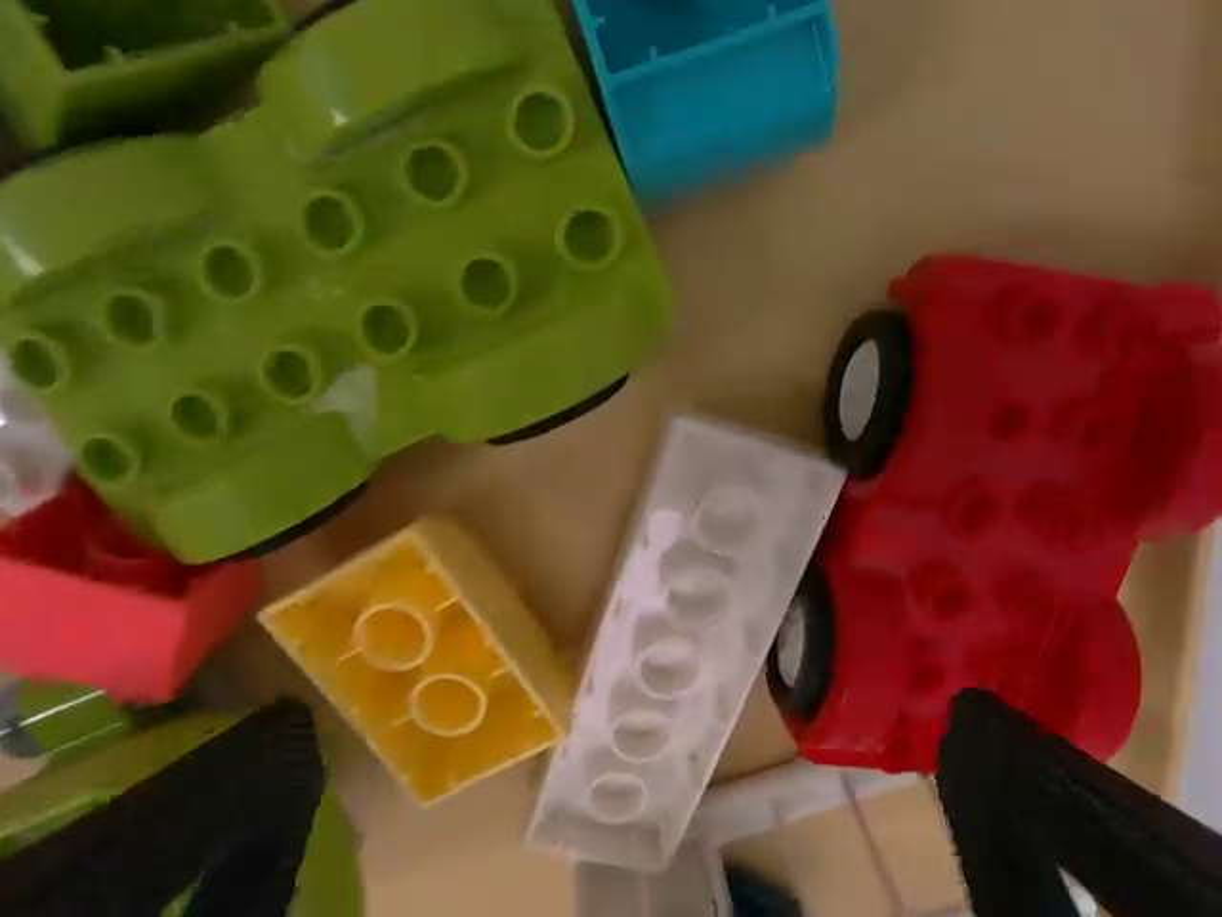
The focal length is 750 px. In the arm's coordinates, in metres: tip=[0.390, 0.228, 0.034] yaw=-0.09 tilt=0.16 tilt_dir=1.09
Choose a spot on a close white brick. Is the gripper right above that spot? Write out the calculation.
Close white brick: at (682, 639)
Going straight down, the gripper lands at: (615, 579)
Error right in the image ≈ 0.012 m
Error up in the image ≈ -0.013 m
Image right, in the arm's axes = (cos(yaw), sin(yaw)) = (cos(-0.09), sin(-0.09)) = (0.996, -0.090)
Image up, in the arm's axes = (-sin(yaw), cos(yaw)) = (0.090, 0.996)
Move = error right × image right + error up × image up = 0.012 × (0.996, -0.090) + (-0.013) × (0.090, 0.996) = (0.011, -0.014) m
Target = tip + move = (0.390, 0.228) + (0.011, -0.014) = (0.401, 0.214) m
Length of the move = √(0.011² + (-0.014)²) = 0.018 m
Lined up (within 0.02 m)? 0.018 < 0.02, so yes
